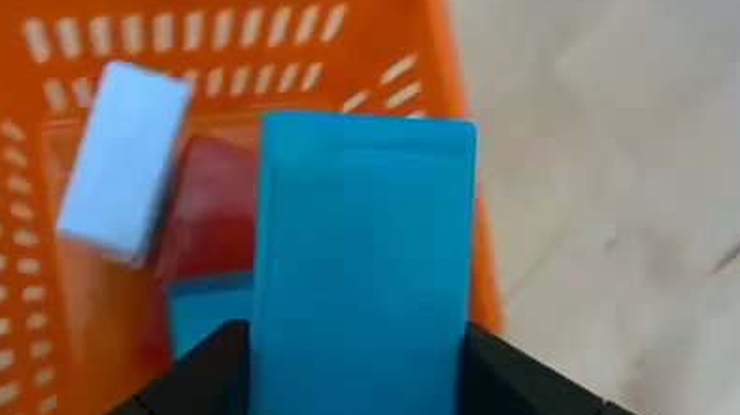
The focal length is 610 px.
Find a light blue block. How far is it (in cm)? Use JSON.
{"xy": [369, 178], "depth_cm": 9.4}
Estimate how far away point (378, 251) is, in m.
0.09
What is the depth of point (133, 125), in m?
0.12
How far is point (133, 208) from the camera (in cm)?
11.4
